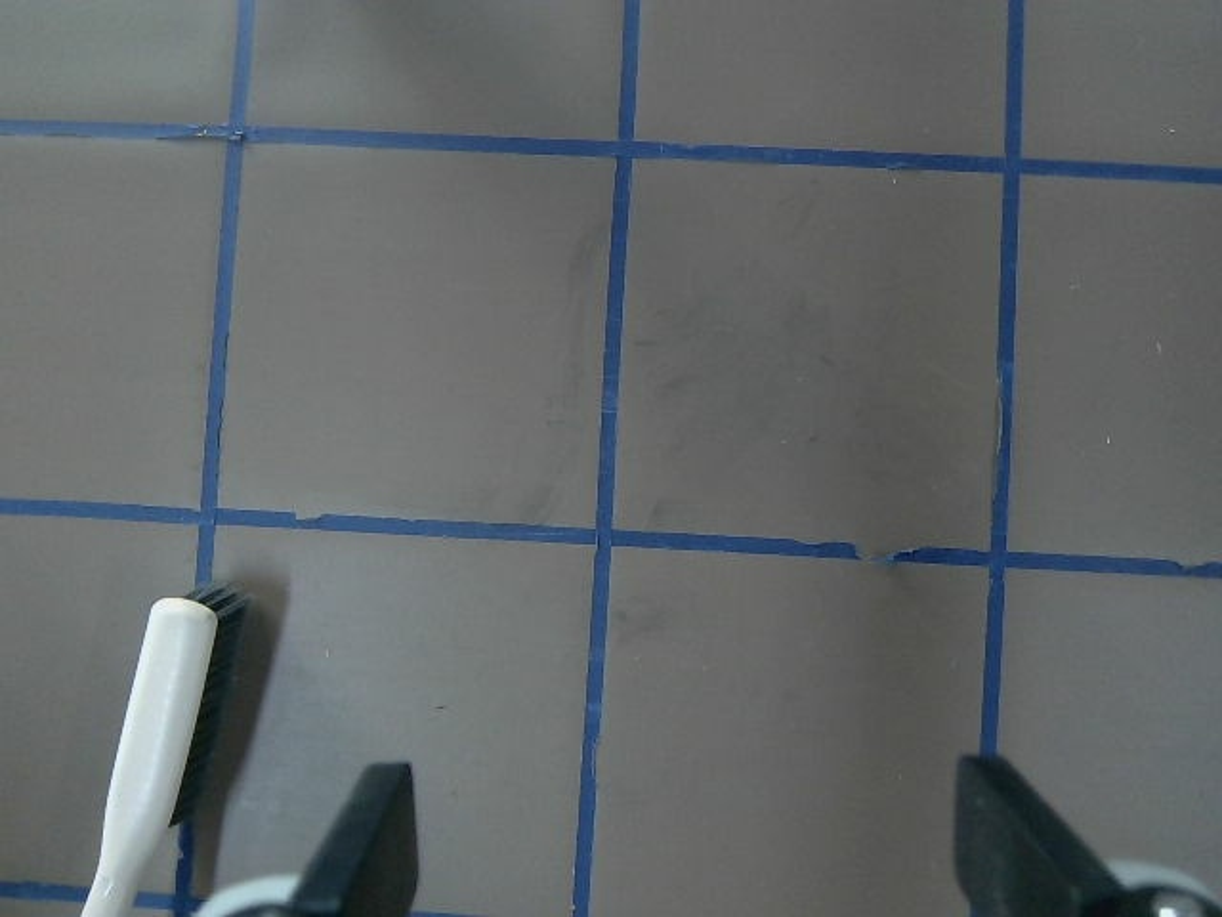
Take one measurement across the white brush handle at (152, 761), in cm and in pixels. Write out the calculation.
Physical size ~ 3.7 cm
Edges: (116, 753), (183, 769)
Size in the image = sqrt((183 - 116)**2 + (769 - 753)**2) = 69 px
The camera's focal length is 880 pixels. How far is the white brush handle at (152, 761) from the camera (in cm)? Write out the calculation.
Depth = focal length * physical size / size in the image = 880 * 3.7 / 69 = 47.2 cm
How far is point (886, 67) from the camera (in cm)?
53.7
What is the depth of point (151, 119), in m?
0.55
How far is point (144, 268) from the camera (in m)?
0.55
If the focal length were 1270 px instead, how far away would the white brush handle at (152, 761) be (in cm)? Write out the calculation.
Depth = focal length * physical size / size in the image = 1270 * 3.7 / 69 = 68.1 cm
